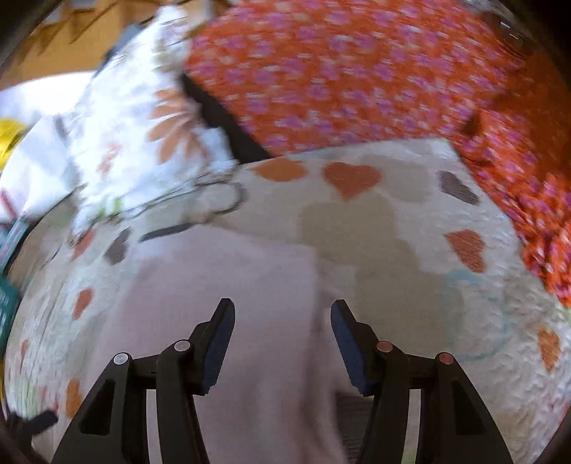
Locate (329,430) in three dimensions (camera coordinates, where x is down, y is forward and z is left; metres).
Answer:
(0.106, 0.091, -0.027)

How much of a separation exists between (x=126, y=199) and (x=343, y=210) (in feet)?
1.266

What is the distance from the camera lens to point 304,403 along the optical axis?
0.103 meters

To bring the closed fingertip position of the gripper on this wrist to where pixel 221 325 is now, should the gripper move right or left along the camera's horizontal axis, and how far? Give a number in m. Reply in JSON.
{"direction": "left", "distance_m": 0.029}

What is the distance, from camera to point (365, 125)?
0.356 meters

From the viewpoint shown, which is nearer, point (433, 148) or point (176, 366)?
point (176, 366)

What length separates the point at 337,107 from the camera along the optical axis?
13.28 inches

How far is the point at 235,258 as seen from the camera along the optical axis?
0.639ft

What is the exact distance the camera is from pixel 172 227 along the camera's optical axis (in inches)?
9.25

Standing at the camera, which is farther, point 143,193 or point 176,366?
point 143,193

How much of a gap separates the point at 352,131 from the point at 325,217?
243mm

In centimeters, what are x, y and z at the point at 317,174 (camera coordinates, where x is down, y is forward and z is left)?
(-10.4, 30.5, -5.1)

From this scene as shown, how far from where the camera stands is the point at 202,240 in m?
0.216

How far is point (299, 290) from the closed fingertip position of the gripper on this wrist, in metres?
0.036

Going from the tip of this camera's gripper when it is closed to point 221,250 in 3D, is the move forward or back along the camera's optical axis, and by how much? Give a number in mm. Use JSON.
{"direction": "forward", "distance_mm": 75}

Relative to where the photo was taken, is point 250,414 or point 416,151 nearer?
point 250,414

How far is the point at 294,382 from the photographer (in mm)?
111

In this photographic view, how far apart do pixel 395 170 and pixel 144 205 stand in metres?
0.437

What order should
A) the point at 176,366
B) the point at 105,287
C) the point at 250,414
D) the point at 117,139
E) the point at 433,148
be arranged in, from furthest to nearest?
1. the point at 433,148
2. the point at 117,139
3. the point at 105,287
4. the point at 250,414
5. the point at 176,366

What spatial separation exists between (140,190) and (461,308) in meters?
0.494

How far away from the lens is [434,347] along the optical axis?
0.133 meters

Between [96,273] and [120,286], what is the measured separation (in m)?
0.097

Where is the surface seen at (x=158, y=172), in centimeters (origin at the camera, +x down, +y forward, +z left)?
(-12.9, 32.8, 21.8)

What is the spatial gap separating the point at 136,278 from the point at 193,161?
24.1 cm

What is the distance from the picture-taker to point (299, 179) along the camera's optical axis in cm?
30.3

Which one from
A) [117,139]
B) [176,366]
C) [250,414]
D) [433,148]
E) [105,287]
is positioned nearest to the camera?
[176,366]

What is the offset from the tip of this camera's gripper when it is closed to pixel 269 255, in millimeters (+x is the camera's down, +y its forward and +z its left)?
(-28, 64, 12)
